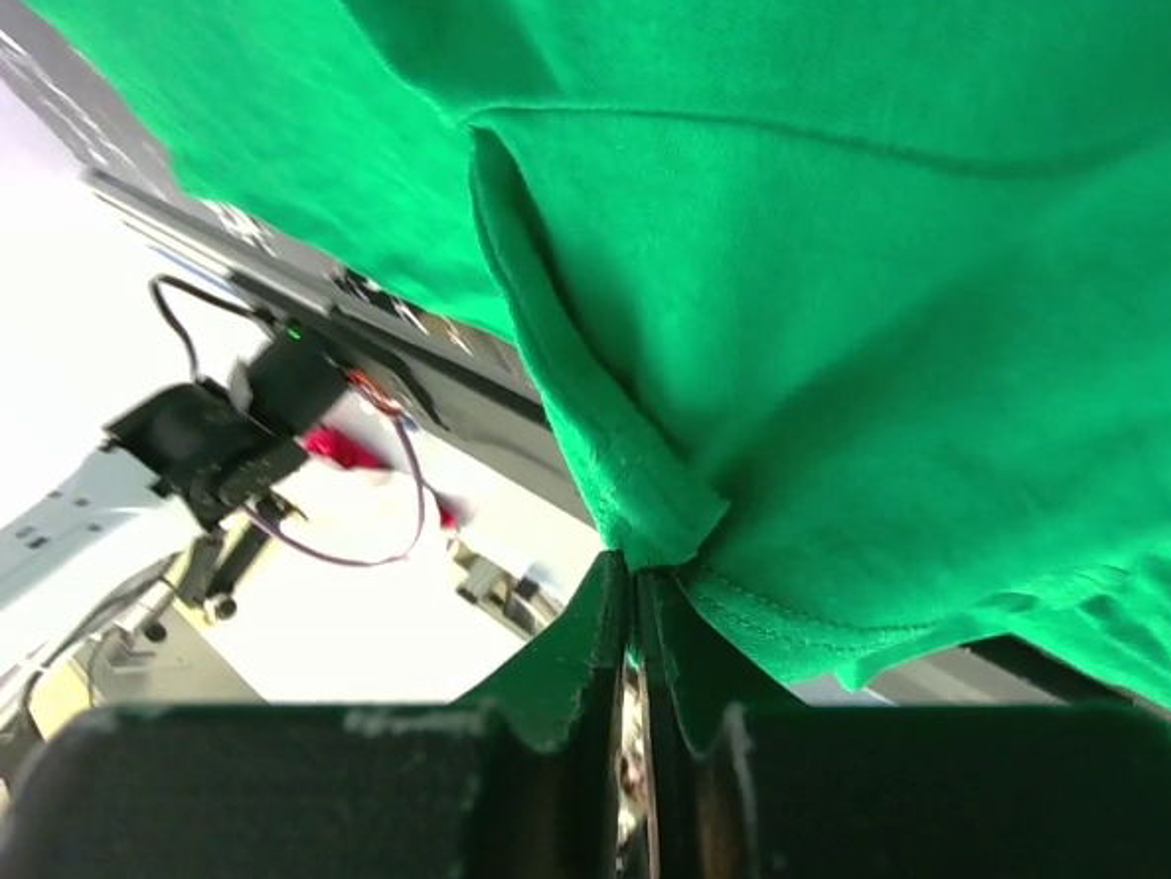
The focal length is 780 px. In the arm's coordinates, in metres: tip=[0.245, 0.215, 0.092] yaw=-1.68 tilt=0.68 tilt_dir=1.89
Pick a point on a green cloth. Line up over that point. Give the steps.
Green cloth: pixel (871, 275)
Going straight down, the gripper lands at: (673, 507)
Error right in the picture ≈ 0.008 m
Error up in the picture ≈ 0.022 m
Picture right, in the arm's axes = (cos(yaw), sin(yaw)) = (cos(-1.68), sin(-1.68)) = (-0.109, -0.994)
Picture up, in the arm's axes = (-sin(yaw), cos(yaw)) = (0.994, -0.109)
Move = error right × picture right + error up × picture up = 0.008 × (-0.109, -0.994) + 0.022 × (0.994, -0.109) = (0.021, -0.010) m
New position = tip + move = (0.245, 0.215) + (0.021, -0.010) = (0.266, 0.205) m
Length of the move = √(0.021² + (-0.010)²) = 0.023 m
Already lined up (within 0.02 m)? 0.023 ≥ 0.02, so no
